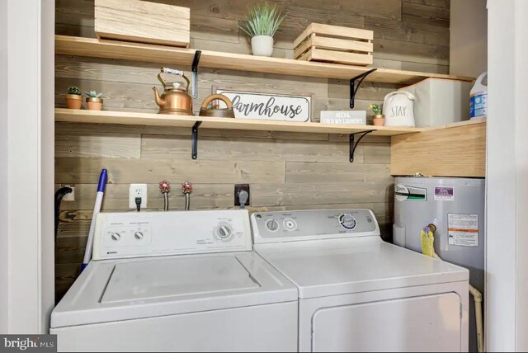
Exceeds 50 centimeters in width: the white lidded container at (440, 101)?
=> no
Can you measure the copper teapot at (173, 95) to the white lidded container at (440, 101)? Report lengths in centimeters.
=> 124.7
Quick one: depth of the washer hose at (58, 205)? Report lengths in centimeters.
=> 176.9
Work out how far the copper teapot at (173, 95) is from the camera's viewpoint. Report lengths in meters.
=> 1.777
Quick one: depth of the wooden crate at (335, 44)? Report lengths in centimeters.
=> 192.9
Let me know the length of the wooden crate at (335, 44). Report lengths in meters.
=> 0.360
